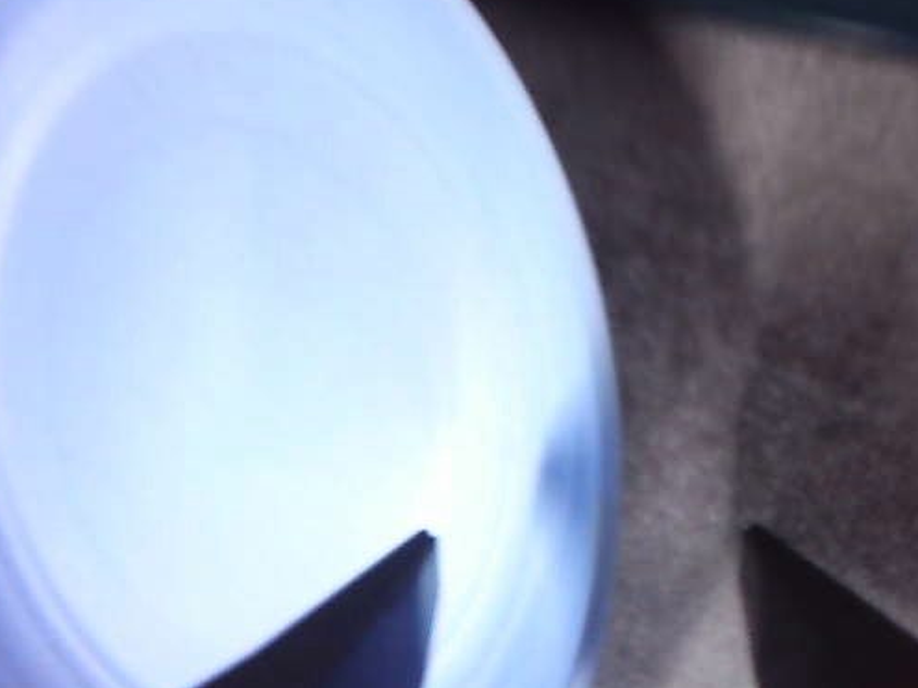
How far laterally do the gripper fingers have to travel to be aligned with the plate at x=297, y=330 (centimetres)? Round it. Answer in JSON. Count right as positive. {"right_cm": -5}
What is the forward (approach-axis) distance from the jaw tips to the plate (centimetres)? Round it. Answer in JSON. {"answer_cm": 4}
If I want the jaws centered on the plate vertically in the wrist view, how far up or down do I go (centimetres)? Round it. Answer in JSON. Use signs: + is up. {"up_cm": 2}
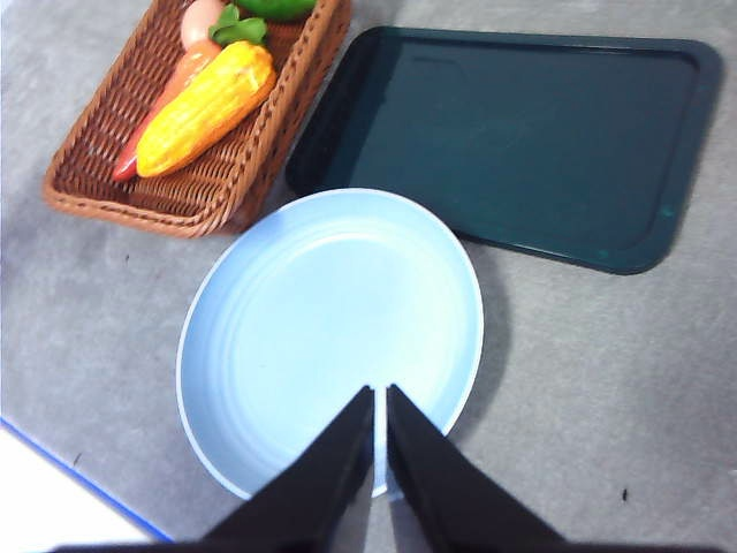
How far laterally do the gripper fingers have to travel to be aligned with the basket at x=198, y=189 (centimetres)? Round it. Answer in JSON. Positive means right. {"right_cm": -14}
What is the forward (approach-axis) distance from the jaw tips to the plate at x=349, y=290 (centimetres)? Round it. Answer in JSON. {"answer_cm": 21}
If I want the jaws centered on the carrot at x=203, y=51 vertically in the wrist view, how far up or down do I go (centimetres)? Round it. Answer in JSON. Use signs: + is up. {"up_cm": 9}
